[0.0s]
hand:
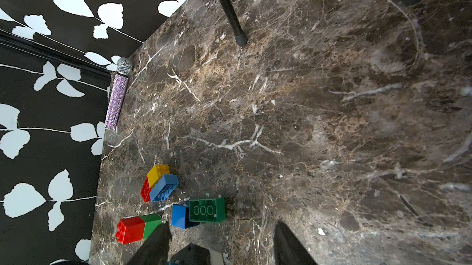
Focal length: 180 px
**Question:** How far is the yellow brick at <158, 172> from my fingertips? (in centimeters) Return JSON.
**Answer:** {"answer_cm": 31.7}

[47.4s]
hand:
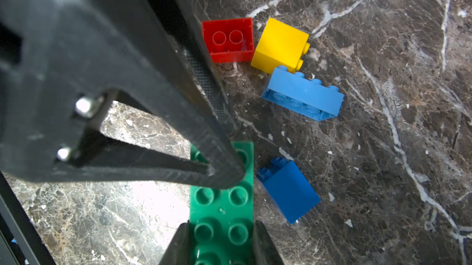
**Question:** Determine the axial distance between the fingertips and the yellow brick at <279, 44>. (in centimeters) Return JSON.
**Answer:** {"answer_cm": 11.4}

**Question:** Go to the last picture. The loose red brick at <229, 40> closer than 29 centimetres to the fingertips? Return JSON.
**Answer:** {"answer": true}

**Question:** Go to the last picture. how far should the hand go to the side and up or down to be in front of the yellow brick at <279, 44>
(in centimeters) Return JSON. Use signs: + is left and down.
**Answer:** {"left_cm": -5.3, "down_cm": -7.7}

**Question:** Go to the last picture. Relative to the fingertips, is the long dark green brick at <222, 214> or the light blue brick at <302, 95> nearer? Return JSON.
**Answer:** {"answer": "long dark green brick"}

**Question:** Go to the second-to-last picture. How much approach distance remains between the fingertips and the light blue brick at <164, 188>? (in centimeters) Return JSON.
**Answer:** {"answer_cm": 21.8}

